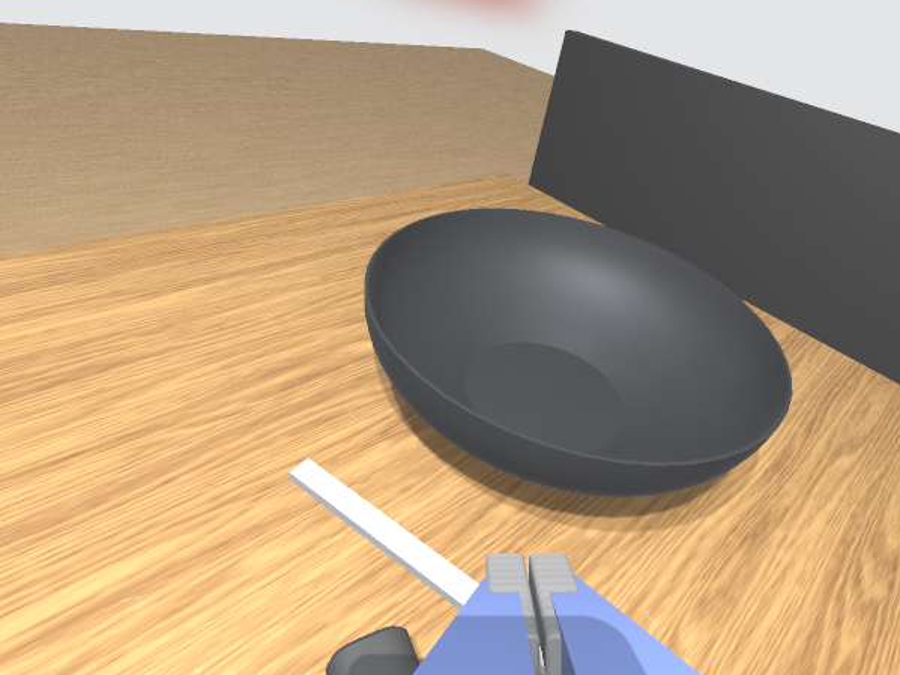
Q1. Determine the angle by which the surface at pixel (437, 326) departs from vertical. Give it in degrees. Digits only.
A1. 57

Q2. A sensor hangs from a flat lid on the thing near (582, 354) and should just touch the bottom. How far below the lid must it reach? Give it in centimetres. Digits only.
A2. 7

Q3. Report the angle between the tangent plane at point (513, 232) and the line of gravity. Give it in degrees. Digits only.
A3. 14

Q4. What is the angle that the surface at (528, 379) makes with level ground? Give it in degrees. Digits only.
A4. 0

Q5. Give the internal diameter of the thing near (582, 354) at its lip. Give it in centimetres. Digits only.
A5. 23

